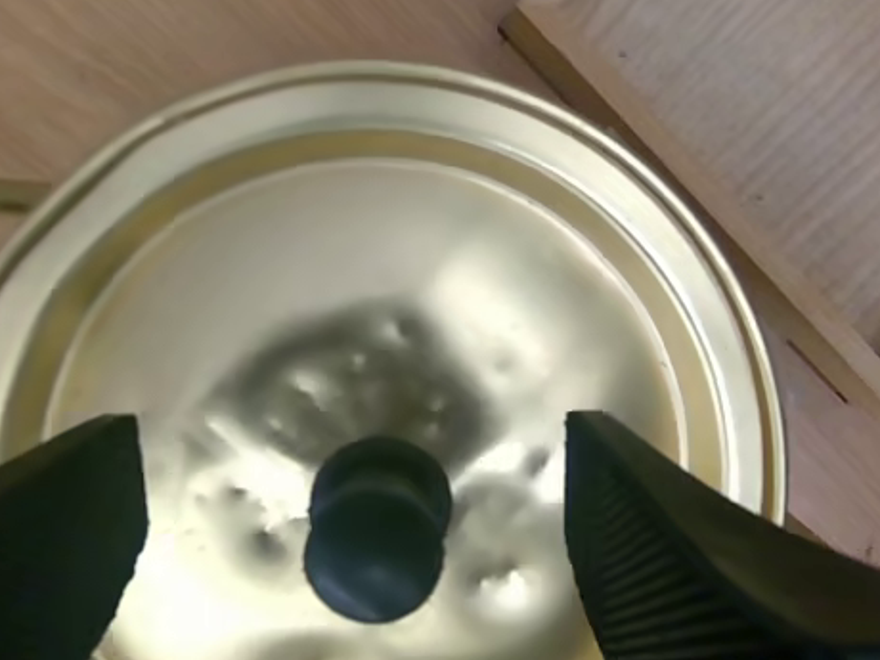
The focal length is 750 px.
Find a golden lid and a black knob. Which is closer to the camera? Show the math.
Golden lid: at (383, 261), depth ≈ 14.9 cm
Black knob: at (377, 527), depth ≈ 11.3 cm
Depths: 11.3 < 14.9
Closer to the camera: black knob
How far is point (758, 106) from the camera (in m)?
0.218
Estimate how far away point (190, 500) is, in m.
0.146
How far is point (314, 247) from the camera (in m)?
0.148
